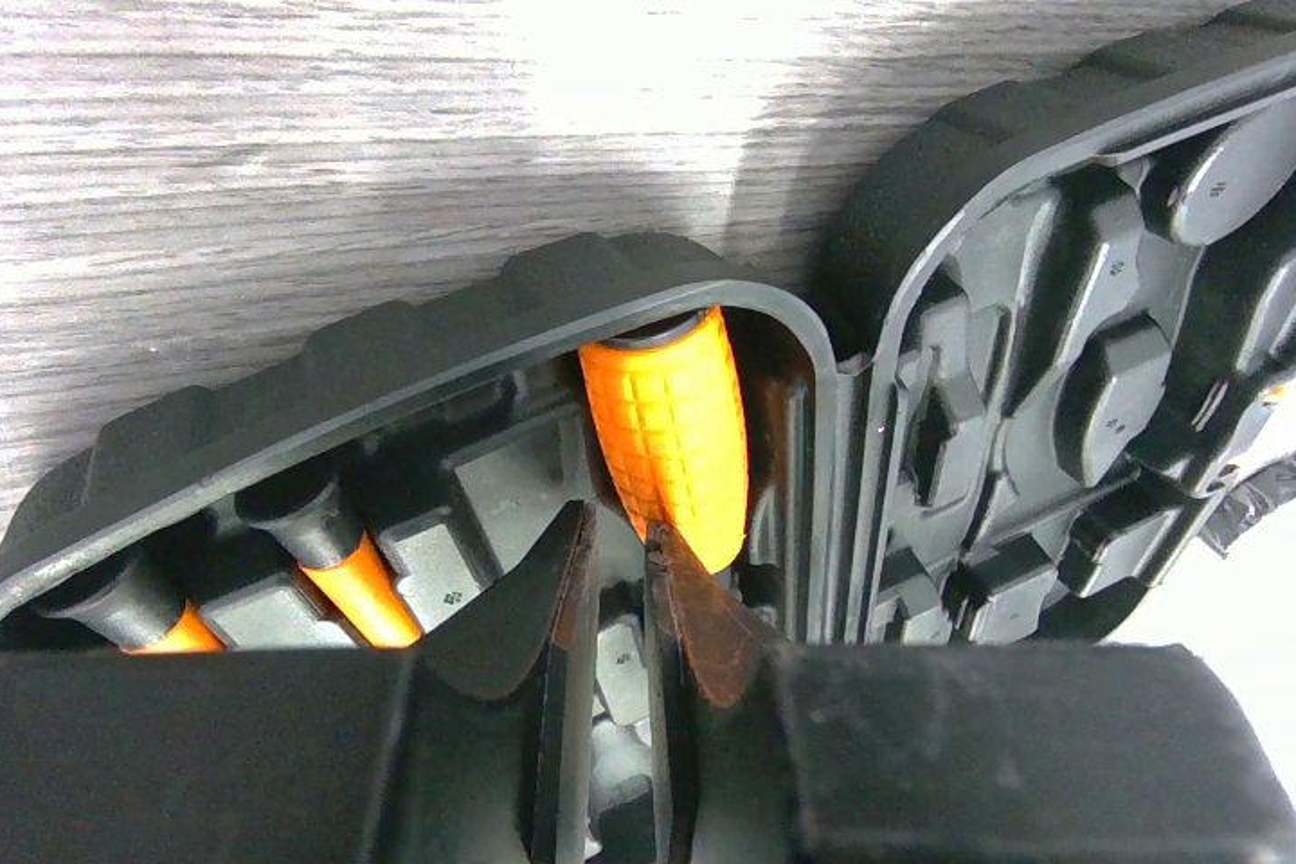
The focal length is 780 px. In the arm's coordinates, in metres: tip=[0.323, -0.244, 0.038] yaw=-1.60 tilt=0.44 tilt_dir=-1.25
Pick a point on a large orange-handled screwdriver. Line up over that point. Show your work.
Large orange-handled screwdriver: at (659, 373)
Going straight down, the gripper lands at: (598, 494)
Error right in the picture: about 0.006 m
Error up in the picture: about 0.039 m
Picture right, in the arm's axes = (cos(yaw), sin(yaw)) = (cos(-1.60), sin(-1.60)) = (-0.029, -1.000)
Picture up, in the arm's axes = (-sin(yaw), cos(yaw)) = (1.000, -0.029)
Move = error right * picture right + error up * picture up = 0.006 * (-0.029, -1.000) + 0.039 * (1.000, -0.029) = (0.039, -0.007) m
Target = tip + move = (0.323, -0.244) + (0.039, -0.007) = (0.362, -0.251) m
Distance to move = sqrt(0.039^2 + (-0.007)^2) = 0.040 m
Lined up already (within 0.02 m)? 0.040 >= 0.02, so no
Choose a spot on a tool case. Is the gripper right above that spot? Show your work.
Tool case: at (1104, 242)
Going straight down, the gripper lands at: (598, 494)
Error right in the picture: about 0.113 m
Error up in the picture: about 0.036 m
Picture right, in the arm's axes = (cos(yaw), sin(yaw)) = (cos(-1.60), sin(-1.60)) = (-0.029, -1.000)
Picture up, in the arm's axes = (-sin(yaw), cos(yaw)) = (1.000, -0.029)
Move = error right * picture right + error up * picture up = 0.113 * (-0.029, -1.000) + 0.036 * (1.000, -0.029) = (0.033, -0.114) m
Target = tip + move = (0.323, -0.244) + (0.033, -0.114) = (0.356, -0.358) m
Distance to move = sqrt(0.033^2 + (-0.114)^2) = 0.119 m
Lined up (within 0.02 m)? 0.119 >= 0.02, so no
